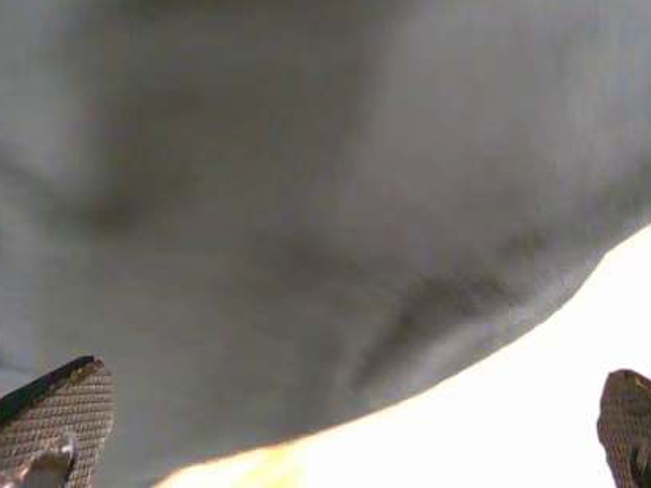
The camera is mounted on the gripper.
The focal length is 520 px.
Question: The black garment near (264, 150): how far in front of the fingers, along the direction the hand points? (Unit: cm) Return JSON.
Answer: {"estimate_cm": 9.7}

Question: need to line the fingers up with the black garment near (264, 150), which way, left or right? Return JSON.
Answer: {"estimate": "left"}

